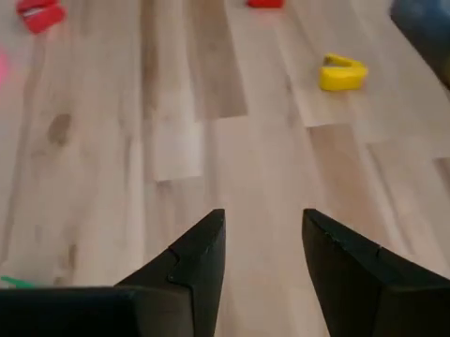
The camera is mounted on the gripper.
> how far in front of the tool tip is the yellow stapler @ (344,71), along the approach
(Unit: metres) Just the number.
0.173
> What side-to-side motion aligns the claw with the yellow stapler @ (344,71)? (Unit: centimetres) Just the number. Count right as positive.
+7.7
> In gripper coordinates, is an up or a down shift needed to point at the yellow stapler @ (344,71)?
up
